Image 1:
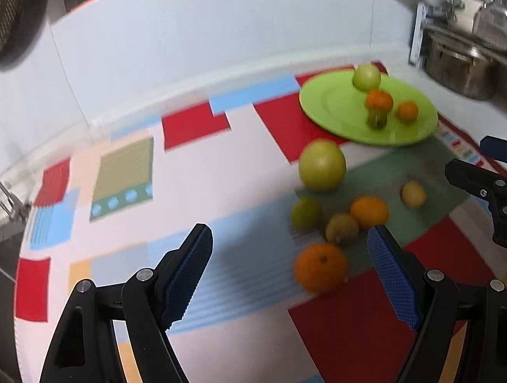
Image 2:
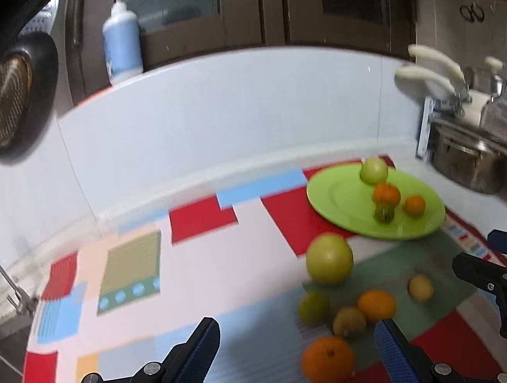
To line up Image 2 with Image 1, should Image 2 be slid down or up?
up
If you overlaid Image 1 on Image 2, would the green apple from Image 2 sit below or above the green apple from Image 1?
below
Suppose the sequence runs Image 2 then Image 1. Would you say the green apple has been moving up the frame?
yes
